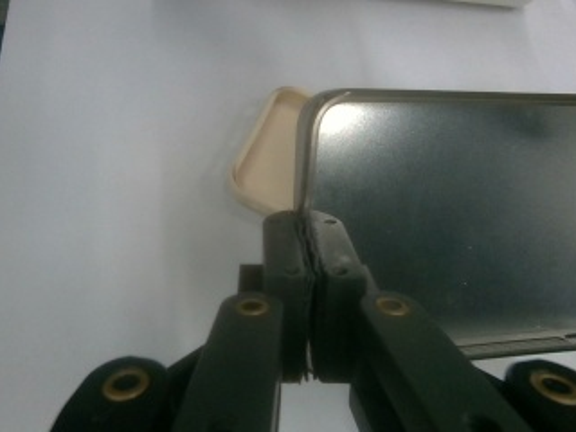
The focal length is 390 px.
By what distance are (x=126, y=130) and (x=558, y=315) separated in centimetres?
21.1

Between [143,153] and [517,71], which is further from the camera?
[517,71]

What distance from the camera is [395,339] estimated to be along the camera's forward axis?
0.064 m

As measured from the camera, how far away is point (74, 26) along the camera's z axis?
0.226 metres

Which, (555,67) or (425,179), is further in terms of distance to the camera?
(555,67)

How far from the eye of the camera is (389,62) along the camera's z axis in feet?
0.902

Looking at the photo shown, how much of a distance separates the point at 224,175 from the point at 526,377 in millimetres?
176

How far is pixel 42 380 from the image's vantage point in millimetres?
160

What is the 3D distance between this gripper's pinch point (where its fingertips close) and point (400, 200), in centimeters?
3.7

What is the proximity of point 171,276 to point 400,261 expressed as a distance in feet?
0.363

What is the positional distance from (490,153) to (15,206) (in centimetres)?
20.3

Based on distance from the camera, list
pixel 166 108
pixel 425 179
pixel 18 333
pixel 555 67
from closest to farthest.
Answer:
pixel 425 179
pixel 18 333
pixel 166 108
pixel 555 67

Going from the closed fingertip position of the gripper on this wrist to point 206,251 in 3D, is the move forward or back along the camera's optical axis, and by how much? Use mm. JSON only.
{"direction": "forward", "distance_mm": 83}

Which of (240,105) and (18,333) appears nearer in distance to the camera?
(18,333)

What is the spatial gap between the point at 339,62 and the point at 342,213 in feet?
0.579

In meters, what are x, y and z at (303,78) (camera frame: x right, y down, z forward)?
(0.009, -0.088, 0.252)

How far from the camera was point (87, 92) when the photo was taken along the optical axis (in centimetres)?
21.2

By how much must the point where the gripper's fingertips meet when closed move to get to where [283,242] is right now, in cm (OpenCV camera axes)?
(-0.2, 0.0, -2.1)

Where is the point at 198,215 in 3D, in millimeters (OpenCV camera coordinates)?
(-47, 0, 202)

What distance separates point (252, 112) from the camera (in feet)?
0.766

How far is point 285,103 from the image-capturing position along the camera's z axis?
9.41 inches

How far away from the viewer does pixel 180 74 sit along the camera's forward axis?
0.231 metres

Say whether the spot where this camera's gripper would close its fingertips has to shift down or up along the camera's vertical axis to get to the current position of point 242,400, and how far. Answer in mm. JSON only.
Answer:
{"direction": "down", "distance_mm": 17}

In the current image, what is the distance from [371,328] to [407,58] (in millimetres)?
259

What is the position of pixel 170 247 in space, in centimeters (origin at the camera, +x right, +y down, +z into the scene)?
(-5.9, 1.6, 19.2)

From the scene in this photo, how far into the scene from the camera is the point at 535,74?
30.5cm

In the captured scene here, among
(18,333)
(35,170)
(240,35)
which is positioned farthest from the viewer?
(240,35)
